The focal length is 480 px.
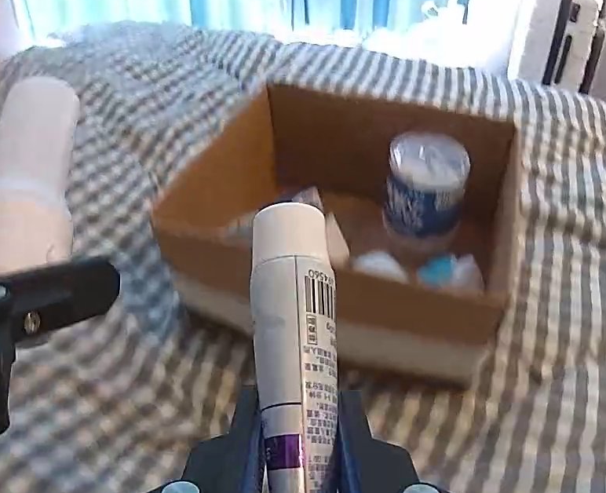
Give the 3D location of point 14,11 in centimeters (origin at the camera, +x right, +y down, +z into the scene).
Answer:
(-61.7, -52.0, 82.1)

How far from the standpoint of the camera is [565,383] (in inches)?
11.40

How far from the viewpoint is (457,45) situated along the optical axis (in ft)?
5.106

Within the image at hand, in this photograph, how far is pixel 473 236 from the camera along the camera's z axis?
1.320ft

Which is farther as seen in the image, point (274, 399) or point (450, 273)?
point (450, 273)

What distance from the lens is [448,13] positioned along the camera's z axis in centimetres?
166.1

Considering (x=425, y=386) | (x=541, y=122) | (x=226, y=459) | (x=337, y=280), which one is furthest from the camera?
(x=541, y=122)

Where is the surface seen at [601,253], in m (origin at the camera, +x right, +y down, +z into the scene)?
(0.276, 0.003, 0.387)

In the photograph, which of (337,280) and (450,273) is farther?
(450,273)

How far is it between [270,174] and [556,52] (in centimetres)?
164.5

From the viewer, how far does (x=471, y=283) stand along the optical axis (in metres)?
0.319

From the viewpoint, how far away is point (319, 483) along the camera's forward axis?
9.3 centimetres

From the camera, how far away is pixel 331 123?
409mm

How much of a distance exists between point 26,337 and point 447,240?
0.328m

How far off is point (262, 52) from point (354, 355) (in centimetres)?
51.2

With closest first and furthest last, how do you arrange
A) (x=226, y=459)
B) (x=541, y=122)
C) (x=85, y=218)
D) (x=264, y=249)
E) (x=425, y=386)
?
1. (x=226, y=459)
2. (x=264, y=249)
3. (x=425, y=386)
4. (x=85, y=218)
5. (x=541, y=122)

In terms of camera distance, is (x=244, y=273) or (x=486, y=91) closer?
(x=244, y=273)

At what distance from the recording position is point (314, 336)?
107mm

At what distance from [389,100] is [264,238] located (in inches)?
11.67

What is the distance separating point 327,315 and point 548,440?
23.2cm

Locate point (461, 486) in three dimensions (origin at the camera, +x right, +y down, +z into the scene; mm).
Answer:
(91, 136, 242)

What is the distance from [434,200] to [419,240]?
40 millimetres

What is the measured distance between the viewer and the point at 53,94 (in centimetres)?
17.1
